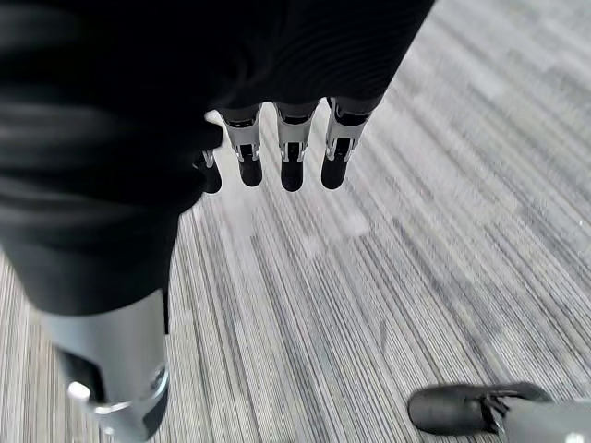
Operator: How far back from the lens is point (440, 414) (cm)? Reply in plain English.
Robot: The distance from the camera to point (440, 414) is 41.1 cm.
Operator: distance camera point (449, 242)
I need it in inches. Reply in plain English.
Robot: From where the picture was taken, point (449, 242) is about 19.5 in away.
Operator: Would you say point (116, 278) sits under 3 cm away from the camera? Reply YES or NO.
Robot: NO
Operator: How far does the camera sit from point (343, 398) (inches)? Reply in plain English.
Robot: Point (343, 398) appears at a camera distance of 18.8 in.
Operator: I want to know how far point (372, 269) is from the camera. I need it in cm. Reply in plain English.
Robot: The z-distance from the camera to point (372, 269) is 52.3 cm.
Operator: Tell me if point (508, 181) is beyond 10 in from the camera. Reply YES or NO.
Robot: YES
